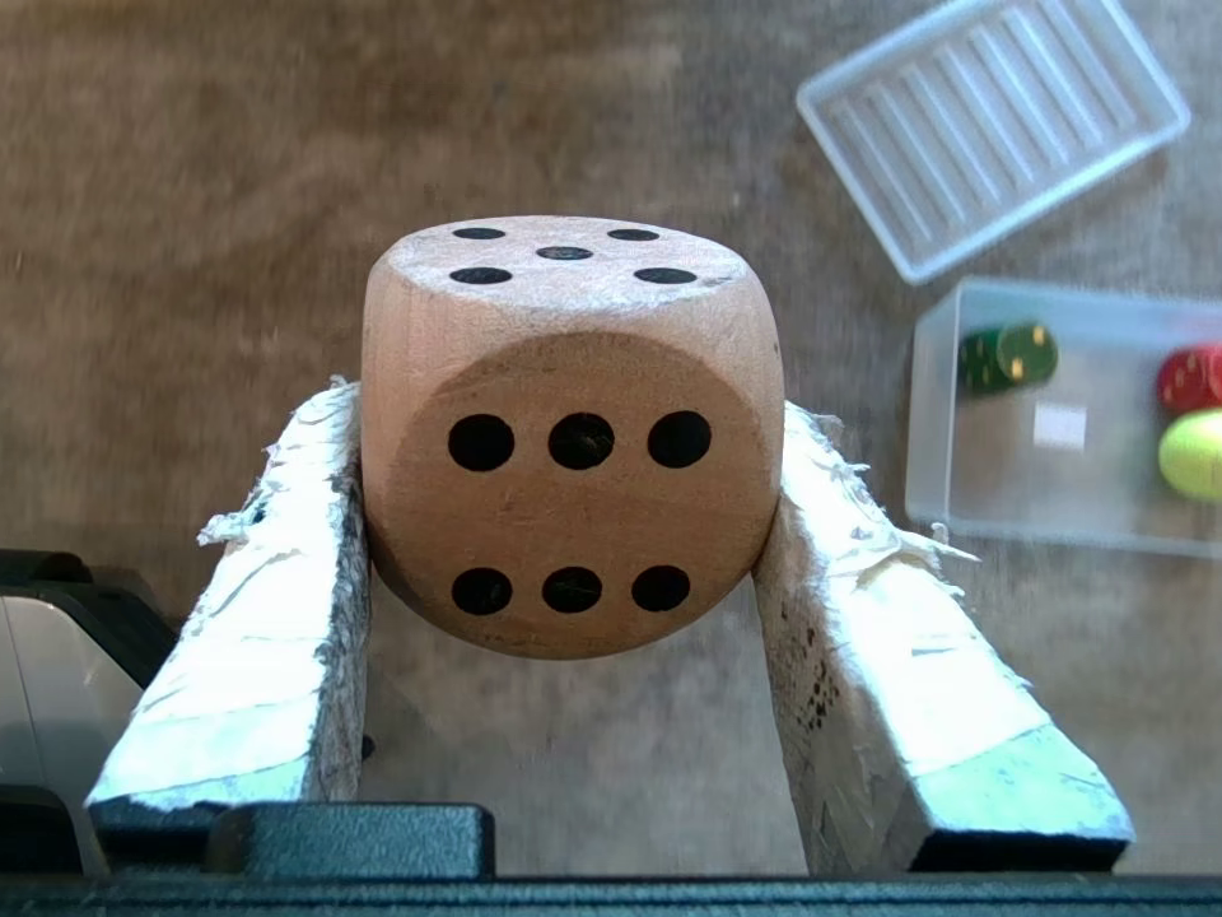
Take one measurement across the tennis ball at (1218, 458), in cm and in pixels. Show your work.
Actual span ≈ 7.0 cm
Edges: (1218, 409), (1218, 501)
Span in pixels = 501 - 409 = 92 px
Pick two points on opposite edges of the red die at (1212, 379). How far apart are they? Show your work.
Actual span ≈ 4.7 cm
Edges: (1210, 344), (1215, 406)
Span in pixels = √((1215 - 1210)² + (406 - 344)²) = 62 px
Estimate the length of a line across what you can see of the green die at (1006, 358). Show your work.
Actual span ≈ 4.6 cm
Edges: (1002, 328), (1011, 388)
Span in pixels = √((1011 - 1002)² + (388 - 328)²) = 61 px
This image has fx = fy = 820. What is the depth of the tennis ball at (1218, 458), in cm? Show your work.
Depth = focal length × actual span / span in pixels = 820 × 7.0 / 92 = 62.4 cm
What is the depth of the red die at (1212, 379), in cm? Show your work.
Depth = focal length × actual span / span in pixels = 820 × 4.7 / 62 = 62.2 cm
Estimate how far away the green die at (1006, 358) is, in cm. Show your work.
Depth = focal length × actual span / span in pixels = 820 × 4.6 / 61 = 61.8 cm
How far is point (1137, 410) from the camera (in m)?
0.657
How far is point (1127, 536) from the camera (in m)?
0.656
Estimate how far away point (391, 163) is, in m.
0.673
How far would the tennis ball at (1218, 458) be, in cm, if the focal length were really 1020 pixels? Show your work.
Depth = focal length × actual span / span in pixels = 1020 × 7.0 / 92 = 77.6 cm
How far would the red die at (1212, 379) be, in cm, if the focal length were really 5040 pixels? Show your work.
Depth = focal length × actual span / span in pixels = 5040 × 4.7 / 62 = 382.1 cm
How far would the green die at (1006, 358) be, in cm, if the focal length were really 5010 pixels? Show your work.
Depth = focal length × actual span / span in pixels = 5010 × 4.6 / 61 = 377.8 cm
